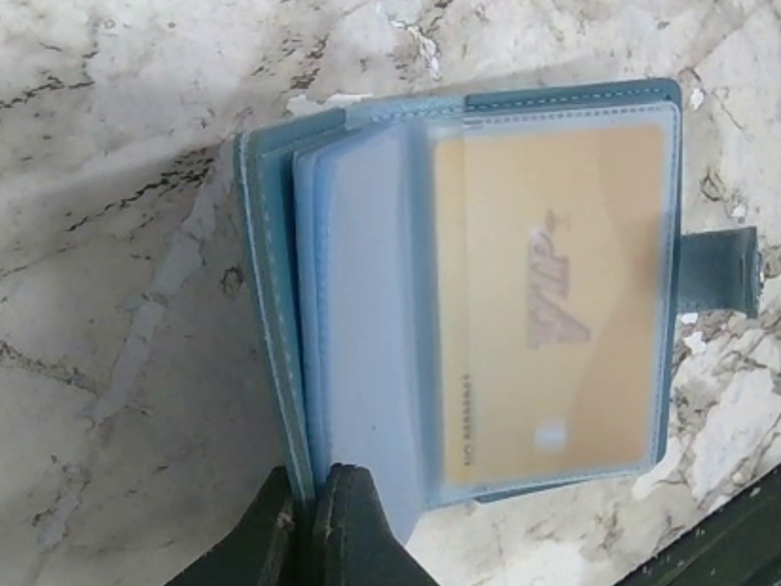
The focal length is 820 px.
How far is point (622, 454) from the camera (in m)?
0.215
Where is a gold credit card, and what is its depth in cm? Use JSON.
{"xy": [546, 196], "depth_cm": 18.4}
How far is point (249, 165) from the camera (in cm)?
12.4
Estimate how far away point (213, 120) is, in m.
0.159
